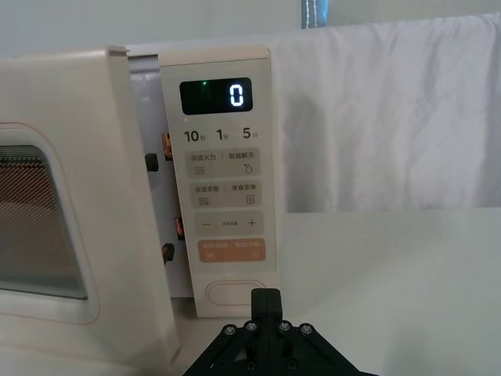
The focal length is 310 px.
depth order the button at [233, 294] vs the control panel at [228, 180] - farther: The button.
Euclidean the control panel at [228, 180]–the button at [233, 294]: 11.2 cm.
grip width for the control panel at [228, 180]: 7.9 cm.
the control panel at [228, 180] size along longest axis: 23.7 cm.
